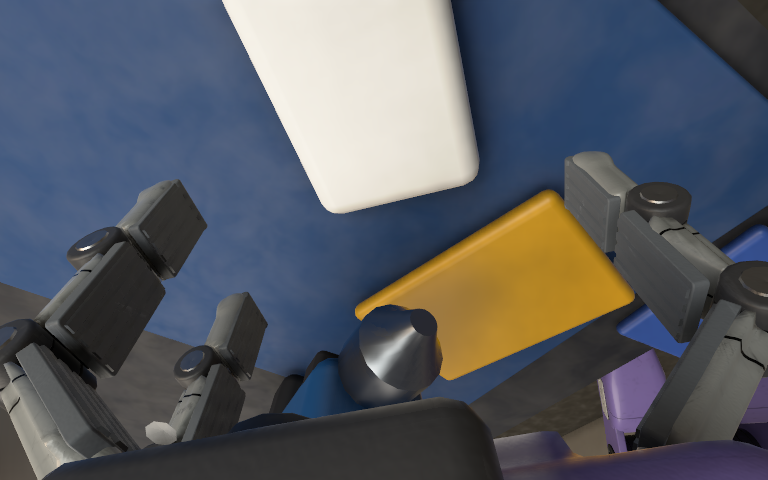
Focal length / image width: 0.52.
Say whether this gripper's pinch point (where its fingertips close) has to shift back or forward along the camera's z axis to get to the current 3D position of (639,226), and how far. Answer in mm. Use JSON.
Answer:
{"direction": "back", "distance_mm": 49}

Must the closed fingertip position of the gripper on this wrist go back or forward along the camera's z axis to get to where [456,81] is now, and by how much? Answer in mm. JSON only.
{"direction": "forward", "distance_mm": 48}

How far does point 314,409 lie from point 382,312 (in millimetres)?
64

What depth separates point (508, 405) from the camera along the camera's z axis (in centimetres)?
45.1

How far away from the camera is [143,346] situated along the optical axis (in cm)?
40.3

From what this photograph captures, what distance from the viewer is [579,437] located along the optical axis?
1.994 meters

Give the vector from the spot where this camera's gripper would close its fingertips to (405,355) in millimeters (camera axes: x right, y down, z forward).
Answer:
(9, 65, 56)

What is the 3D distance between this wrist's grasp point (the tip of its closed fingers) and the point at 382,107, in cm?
8.1

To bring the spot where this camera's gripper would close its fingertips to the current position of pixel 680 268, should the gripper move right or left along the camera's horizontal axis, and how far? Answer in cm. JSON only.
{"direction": "right", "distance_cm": 6.4}

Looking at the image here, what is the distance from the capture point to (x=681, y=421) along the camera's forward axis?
6.7 cm

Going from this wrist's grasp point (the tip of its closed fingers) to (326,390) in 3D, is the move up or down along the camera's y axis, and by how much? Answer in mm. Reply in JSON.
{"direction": "down", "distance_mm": 91}

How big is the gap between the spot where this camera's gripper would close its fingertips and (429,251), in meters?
0.153

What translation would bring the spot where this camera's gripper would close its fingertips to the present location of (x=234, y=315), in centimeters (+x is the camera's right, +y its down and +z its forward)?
(-6.0, 3.6, 0.6)

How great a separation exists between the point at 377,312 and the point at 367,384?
3.9cm

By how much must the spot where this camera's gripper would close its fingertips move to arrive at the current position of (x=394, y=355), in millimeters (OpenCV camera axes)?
(4, 66, 56)

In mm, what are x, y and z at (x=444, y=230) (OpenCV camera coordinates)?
(43, -7, 289)

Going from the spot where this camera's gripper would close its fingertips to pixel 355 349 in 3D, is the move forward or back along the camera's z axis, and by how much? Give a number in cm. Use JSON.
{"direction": "forward", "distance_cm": 6.8}

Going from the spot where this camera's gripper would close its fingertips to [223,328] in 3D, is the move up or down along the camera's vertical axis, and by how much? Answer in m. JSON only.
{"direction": "down", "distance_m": 0.040}

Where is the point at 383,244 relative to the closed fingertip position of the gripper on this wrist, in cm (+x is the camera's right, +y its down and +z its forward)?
(-0.2, 1.0, 14.6)

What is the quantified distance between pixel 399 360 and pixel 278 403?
0.220 metres
